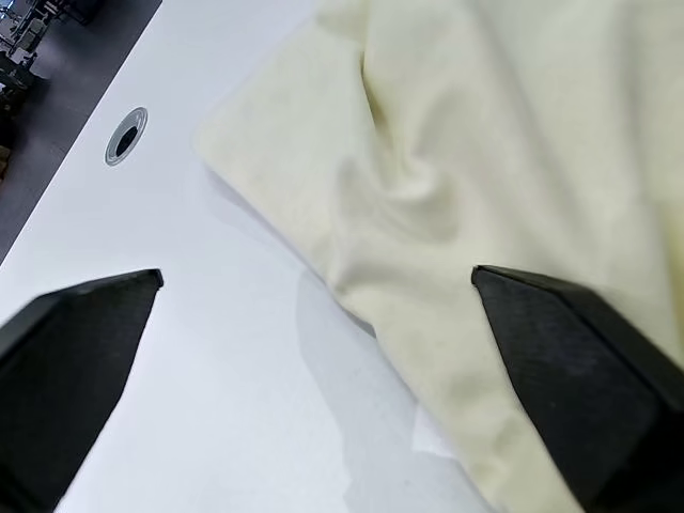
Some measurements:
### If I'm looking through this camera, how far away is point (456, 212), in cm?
11.6 cm

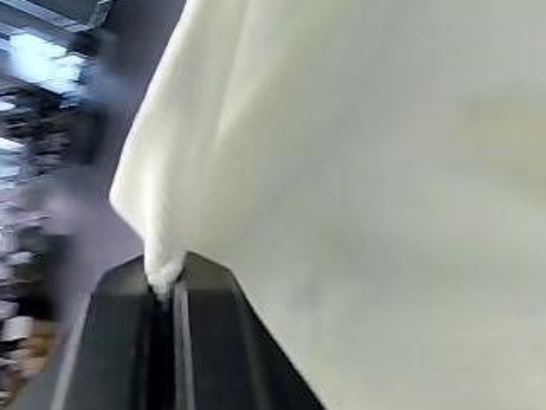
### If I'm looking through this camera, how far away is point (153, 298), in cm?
7.3 cm

